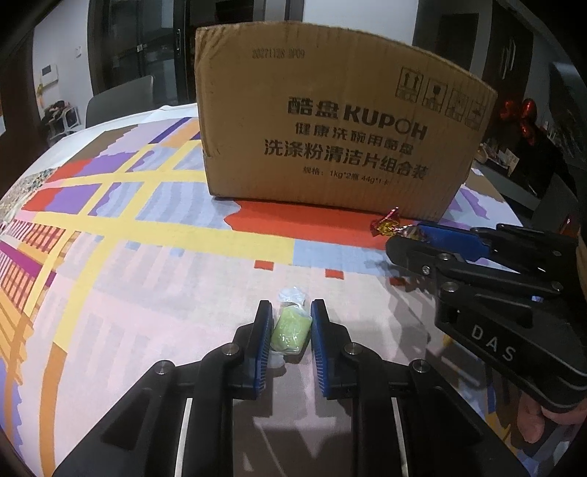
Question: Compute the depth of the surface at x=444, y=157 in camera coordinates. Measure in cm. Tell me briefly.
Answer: Along the camera's viewing axis, the surface at x=444, y=157 is 14.3 centimetres out.

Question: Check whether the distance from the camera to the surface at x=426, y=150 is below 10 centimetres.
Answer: nope

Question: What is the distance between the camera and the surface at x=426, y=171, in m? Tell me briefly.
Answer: From the lens, the surface at x=426, y=171 is about 0.157 metres away.

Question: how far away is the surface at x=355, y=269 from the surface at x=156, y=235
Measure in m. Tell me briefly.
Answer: The distance of the surface at x=156, y=235 from the surface at x=355, y=269 is about 0.167 metres.

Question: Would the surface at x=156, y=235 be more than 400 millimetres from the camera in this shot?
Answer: nope

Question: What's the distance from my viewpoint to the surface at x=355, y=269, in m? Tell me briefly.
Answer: Measured from the camera, the surface at x=355, y=269 is 0.163 metres away.

